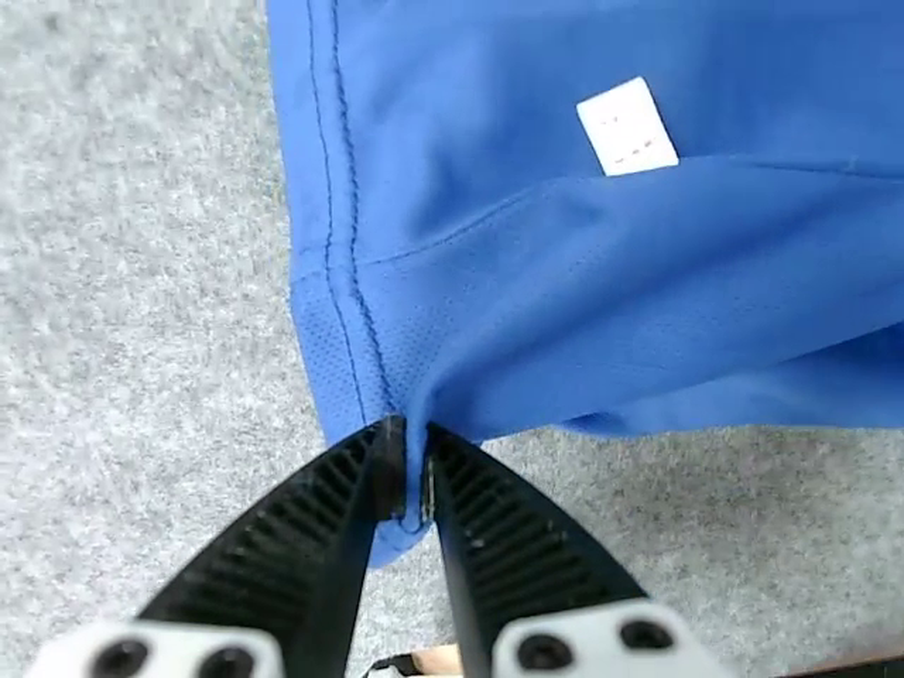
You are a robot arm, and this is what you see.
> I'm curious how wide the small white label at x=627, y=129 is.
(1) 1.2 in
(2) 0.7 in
2
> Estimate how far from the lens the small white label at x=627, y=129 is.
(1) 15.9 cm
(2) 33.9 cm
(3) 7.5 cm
1
